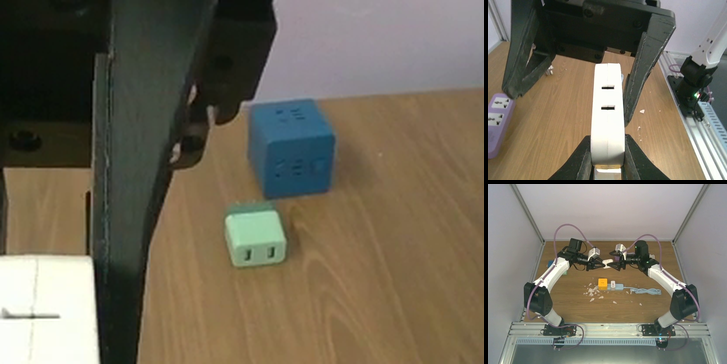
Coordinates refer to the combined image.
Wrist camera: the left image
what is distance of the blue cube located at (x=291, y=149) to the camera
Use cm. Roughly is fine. I'd estimate 55 cm.
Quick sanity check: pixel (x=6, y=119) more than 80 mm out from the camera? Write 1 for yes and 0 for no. 1
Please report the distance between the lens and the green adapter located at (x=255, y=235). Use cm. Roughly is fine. 51 cm from the camera.
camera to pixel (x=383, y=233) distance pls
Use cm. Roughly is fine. 55 cm or so.
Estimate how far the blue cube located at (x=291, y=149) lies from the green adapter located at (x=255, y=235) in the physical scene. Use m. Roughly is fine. It comes to 0.09 m.
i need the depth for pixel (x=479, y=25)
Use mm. Around 760 mm.
